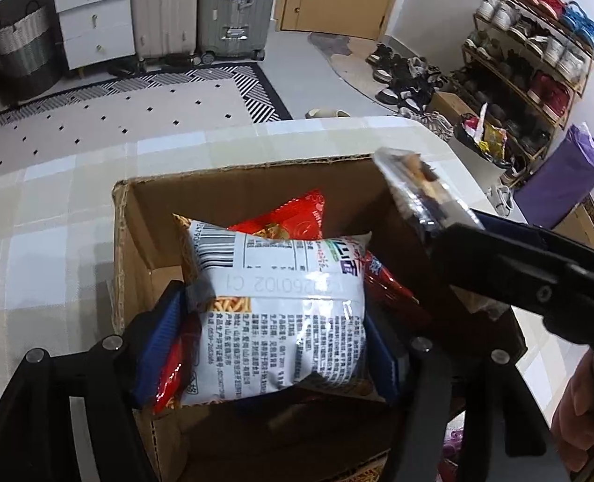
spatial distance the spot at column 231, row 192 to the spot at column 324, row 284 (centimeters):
8.5
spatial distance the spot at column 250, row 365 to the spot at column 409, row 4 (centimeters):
315.7
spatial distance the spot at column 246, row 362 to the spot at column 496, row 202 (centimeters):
142.1
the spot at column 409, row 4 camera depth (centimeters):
192.5
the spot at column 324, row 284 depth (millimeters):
100
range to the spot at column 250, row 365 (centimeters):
8.6
